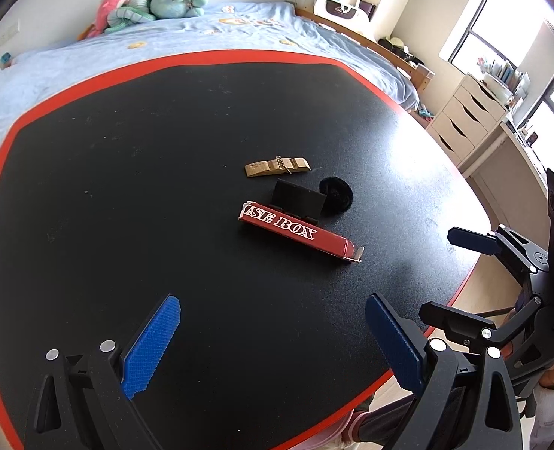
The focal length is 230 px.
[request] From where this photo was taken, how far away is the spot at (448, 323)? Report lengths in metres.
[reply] The depth is 0.098 m.
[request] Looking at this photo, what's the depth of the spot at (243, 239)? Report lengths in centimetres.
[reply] Looks like 16.1 cm.
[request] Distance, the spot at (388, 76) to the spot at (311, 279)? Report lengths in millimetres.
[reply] Close to 900 mm.
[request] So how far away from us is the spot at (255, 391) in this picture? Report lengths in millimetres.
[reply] Depth: 112 mm.
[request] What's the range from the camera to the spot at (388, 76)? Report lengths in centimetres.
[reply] I'd estimate 67.5 cm.
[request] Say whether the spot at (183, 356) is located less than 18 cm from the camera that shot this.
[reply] Yes
